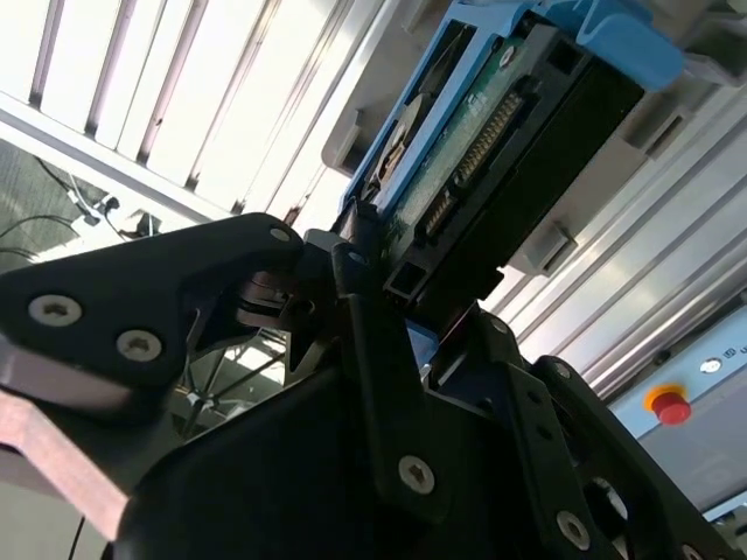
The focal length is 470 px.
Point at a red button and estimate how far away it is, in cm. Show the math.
Position in the image: (670, 407)
Edge pixels: (659, 420), (682, 398)
Apparent span = sqrt((682 - 659)^2 + (420 - 398)^2) = 32 px
Actual span ≈ 2.8 cm
Depth = focal length * actual span / apparent span = 470 * 2.8 / 32 = 41.1 cm
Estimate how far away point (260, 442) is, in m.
0.066
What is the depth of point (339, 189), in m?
0.364
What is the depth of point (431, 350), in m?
0.125
